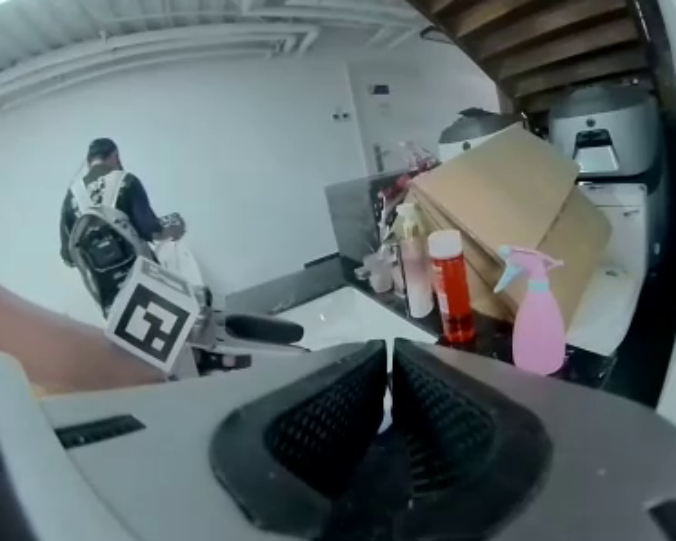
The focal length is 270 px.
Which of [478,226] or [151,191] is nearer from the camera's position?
[478,226]

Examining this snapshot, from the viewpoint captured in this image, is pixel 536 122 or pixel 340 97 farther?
pixel 340 97

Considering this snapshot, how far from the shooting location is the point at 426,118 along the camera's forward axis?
113.61 inches

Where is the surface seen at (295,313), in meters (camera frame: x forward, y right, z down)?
(0.868, -0.130, 0.131)

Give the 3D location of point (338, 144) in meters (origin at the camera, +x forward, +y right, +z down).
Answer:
(2.637, -0.023, -1.291)

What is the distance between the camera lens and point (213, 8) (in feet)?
5.391

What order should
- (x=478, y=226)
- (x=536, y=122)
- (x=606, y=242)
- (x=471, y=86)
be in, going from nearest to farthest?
1. (x=478, y=226)
2. (x=606, y=242)
3. (x=536, y=122)
4. (x=471, y=86)

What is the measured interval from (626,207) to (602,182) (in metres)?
0.433

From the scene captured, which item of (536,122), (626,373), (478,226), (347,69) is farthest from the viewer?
(347,69)

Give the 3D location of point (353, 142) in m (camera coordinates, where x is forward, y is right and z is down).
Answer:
(2.683, 0.132, -1.344)

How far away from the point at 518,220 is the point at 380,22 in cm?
263.7

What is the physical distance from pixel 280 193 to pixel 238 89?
1.066 metres

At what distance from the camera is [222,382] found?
0.282 feet

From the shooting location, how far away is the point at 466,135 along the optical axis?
130.0cm

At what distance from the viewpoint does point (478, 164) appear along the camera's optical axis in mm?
528

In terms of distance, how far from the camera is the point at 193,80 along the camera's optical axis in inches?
79.35

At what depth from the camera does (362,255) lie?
129.7cm

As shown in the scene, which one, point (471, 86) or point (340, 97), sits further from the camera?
point (471, 86)

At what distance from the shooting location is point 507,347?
441mm

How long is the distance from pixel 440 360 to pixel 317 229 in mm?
2761

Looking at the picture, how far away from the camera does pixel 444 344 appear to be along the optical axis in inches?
20.22

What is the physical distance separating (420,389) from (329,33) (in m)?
3.289

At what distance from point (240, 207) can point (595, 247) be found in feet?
8.448
